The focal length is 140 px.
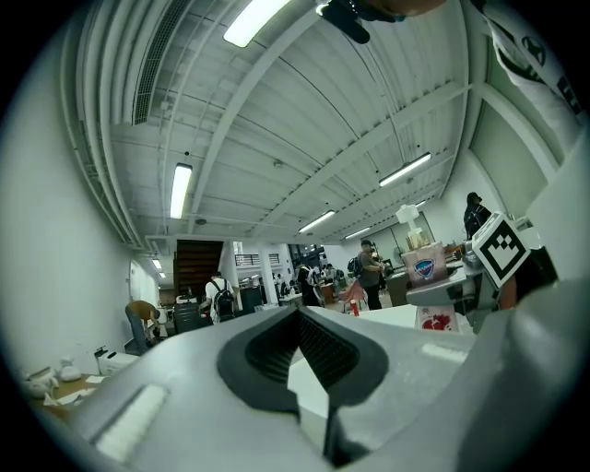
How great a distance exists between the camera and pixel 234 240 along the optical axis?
3.487 m

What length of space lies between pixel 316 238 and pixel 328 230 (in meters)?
0.490

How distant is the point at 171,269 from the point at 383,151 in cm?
593.0

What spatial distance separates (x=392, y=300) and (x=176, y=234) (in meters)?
4.533

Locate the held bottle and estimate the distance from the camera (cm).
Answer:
(424, 266), 17.3 cm

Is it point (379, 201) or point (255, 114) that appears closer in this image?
point (255, 114)

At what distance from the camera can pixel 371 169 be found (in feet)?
7.787

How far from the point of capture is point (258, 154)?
5.379ft

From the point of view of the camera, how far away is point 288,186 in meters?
2.434

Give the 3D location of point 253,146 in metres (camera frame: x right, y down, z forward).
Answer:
(-0.518, -1.117, 1.502)

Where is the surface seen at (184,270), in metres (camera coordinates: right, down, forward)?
(-3.078, 0.947, 3.197)

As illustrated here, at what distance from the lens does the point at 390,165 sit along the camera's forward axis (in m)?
2.342

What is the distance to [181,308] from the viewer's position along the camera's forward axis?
2.086m

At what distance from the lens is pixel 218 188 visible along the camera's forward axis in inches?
78.53

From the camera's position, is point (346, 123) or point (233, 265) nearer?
point (346, 123)

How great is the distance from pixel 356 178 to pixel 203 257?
440.5cm

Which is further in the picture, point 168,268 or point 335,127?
point 168,268

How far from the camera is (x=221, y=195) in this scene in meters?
2.181
